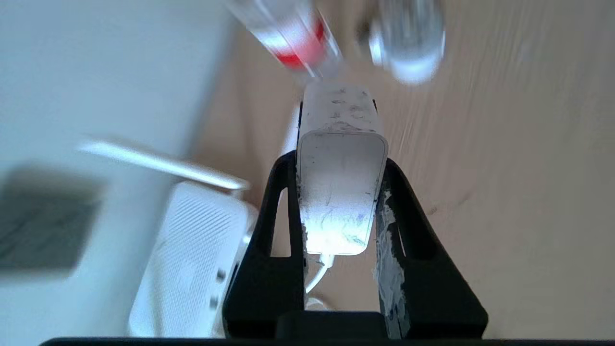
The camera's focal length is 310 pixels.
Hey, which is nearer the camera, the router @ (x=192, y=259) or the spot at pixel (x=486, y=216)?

the spot at pixel (x=486, y=216)

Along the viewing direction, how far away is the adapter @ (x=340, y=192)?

about 11.5 centimeters

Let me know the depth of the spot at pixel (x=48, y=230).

about 33.1 centimeters

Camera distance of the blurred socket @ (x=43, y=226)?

about 32.5 centimeters

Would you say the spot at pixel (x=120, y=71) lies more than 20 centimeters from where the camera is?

yes

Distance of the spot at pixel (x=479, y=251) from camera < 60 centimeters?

yes

